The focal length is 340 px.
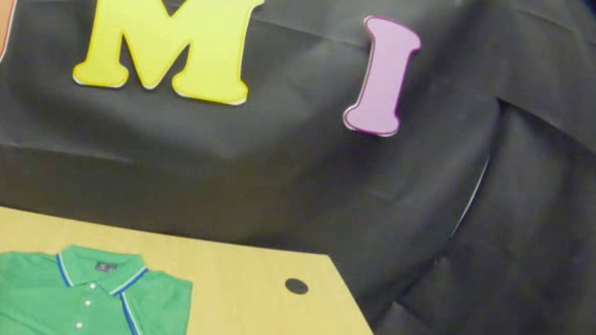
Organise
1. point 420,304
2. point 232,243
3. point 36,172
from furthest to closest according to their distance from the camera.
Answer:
point 420,304 → point 232,243 → point 36,172

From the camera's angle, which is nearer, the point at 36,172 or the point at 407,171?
the point at 36,172

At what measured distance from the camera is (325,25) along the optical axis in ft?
2.24

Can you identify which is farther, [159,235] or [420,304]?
[420,304]

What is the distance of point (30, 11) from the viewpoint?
17.87 inches

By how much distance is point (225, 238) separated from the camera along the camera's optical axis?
2.552ft

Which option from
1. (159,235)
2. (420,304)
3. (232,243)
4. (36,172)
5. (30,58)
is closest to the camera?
(30,58)

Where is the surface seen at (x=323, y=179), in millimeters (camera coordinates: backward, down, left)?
(-788, 30, -62)

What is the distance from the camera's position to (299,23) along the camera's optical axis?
0.67 m

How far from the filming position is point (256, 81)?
0.67 m

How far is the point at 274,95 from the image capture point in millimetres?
688

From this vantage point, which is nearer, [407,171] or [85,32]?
[85,32]

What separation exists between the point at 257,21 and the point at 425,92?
447 mm

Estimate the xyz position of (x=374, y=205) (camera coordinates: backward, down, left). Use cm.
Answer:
(-85.4, 10.1, -20.5)

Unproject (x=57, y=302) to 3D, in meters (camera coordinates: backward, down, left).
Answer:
(-0.375, 0.244, 0.361)

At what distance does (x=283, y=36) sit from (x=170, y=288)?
61.8 cm

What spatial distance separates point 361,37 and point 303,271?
628mm

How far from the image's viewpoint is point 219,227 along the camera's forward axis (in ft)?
2.50

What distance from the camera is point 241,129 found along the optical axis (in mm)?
688

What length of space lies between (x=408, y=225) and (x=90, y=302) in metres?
0.81

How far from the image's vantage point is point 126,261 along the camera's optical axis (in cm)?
55.7

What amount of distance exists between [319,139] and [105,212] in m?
0.53

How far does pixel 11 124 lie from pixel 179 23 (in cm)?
43.8
